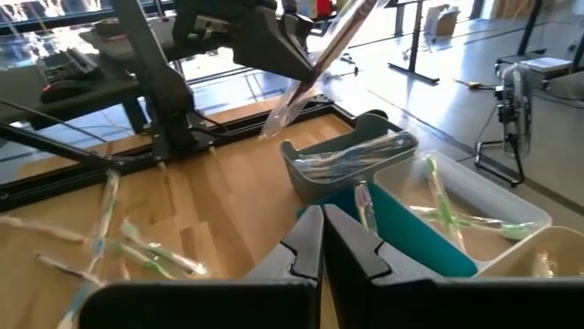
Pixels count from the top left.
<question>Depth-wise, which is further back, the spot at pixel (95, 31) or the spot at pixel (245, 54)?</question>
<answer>spot at pixel (95, 31)</answer>
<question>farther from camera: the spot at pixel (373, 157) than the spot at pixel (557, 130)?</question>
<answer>Nope</answer>
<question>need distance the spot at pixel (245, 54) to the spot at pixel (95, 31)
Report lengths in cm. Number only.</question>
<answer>116</answer>
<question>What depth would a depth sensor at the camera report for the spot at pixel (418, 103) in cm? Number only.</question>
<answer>266</answer>
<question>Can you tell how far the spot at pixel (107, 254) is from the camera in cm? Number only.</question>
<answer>44</answer>
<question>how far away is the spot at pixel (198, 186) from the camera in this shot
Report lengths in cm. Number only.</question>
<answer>55</answer>
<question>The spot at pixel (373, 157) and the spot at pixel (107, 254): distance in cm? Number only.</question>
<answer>44</answer>
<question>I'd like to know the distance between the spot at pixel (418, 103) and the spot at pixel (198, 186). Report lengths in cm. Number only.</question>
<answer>253</answer>
